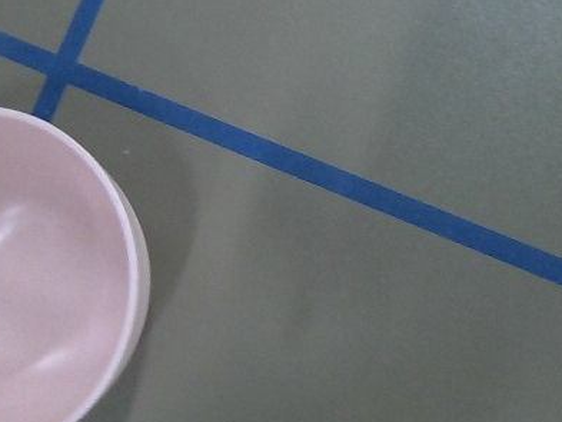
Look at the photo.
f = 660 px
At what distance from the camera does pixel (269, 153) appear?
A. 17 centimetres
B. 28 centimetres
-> B
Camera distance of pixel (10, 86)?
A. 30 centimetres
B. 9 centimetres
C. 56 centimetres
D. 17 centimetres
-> A
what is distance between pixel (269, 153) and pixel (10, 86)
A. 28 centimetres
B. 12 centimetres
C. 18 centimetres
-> B
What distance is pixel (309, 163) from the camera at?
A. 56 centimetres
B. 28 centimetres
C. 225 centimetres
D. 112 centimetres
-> B
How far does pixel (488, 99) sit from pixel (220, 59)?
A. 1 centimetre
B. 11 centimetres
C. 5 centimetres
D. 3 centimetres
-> B
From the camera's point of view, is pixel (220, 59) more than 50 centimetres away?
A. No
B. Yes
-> A
